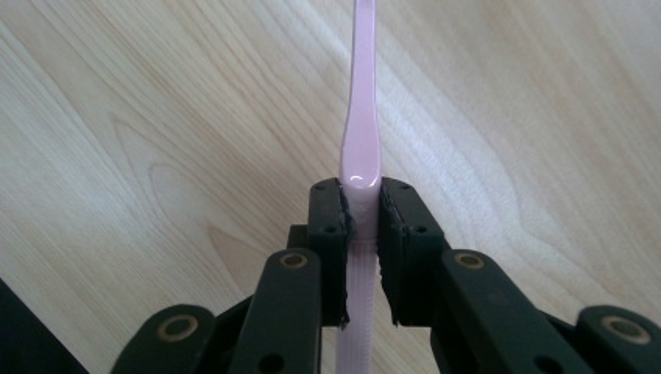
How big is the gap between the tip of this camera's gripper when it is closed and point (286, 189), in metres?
0.067

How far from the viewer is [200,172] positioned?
171 mm

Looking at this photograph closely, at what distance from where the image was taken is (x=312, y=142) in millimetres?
169

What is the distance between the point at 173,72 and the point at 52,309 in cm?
13.9

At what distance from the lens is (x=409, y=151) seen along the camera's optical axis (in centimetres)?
17.0

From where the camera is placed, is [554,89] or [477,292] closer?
[477,292]

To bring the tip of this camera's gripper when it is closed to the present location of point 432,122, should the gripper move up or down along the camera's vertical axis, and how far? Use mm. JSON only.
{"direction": "up", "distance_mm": 39}

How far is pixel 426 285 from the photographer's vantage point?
77 mm

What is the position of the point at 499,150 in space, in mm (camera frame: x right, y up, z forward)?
(85, 18, 170)

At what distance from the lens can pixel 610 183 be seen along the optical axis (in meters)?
0.171

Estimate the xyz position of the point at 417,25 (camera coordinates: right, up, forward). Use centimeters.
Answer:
(4.3, 7.9, 16.5)

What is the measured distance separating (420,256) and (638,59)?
0.179m

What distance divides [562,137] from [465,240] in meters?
0.071

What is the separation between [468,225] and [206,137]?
140mm

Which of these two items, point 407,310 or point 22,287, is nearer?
point 407,310

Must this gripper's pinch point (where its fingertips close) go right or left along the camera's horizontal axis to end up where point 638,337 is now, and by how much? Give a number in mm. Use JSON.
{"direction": "right", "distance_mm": 40}

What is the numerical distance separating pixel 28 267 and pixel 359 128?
19.2 cm

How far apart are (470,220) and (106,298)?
0.631 feet

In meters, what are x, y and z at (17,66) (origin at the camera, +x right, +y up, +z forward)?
(-0.154, 0.060, 0.167)

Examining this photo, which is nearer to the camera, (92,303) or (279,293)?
(279,293)

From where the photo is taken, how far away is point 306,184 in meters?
0.171

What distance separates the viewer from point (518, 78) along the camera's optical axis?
0.167 metres

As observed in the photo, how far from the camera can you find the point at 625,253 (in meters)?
0.174

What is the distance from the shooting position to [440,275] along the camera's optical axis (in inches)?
2.84

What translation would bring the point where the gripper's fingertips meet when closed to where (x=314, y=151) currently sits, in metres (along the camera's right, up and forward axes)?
(-0.017, 0.024, 0.057)
